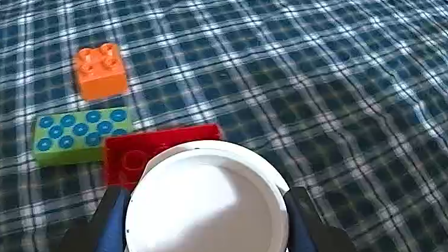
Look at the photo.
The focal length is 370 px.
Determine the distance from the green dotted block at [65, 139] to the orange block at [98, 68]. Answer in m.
Around 0.057 m.
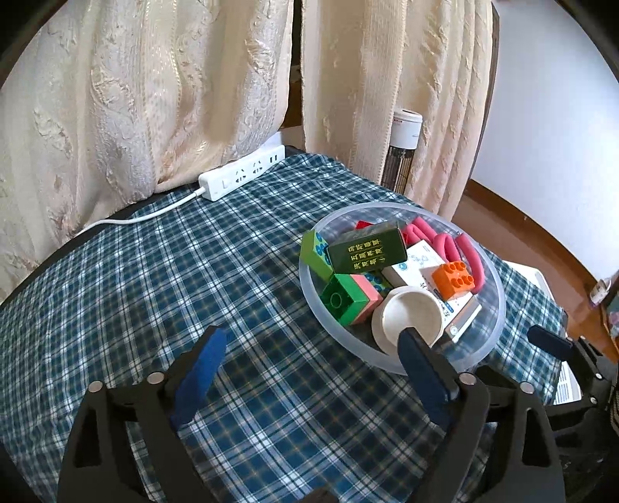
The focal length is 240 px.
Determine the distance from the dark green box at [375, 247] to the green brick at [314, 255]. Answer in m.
Around 0.052 m.
